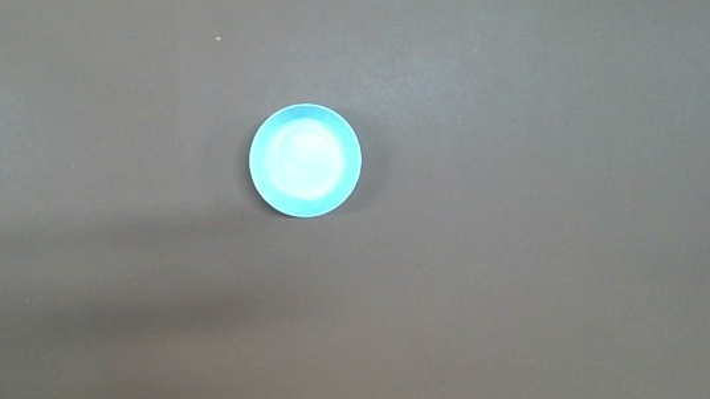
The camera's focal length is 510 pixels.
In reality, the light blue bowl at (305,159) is 12.3 centimeters wide.
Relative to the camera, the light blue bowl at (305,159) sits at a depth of 58.3 centimeters.
